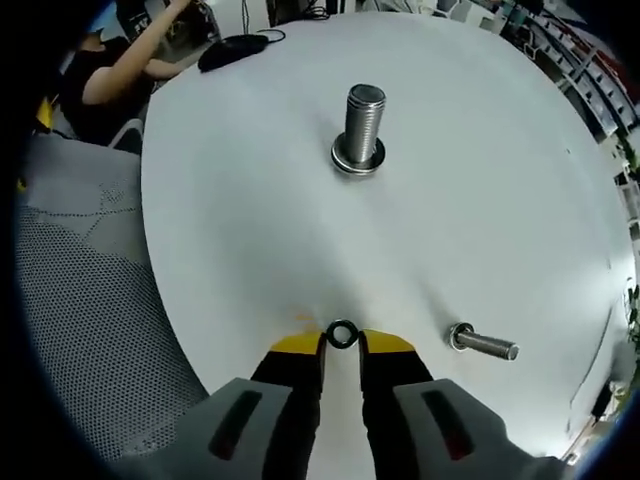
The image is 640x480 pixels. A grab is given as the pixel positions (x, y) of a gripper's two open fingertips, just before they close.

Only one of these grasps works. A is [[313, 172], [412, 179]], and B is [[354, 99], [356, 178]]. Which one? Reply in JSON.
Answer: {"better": "B", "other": "misses"}

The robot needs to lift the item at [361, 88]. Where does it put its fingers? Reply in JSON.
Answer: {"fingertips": [[305, 126], [414, 138]]}

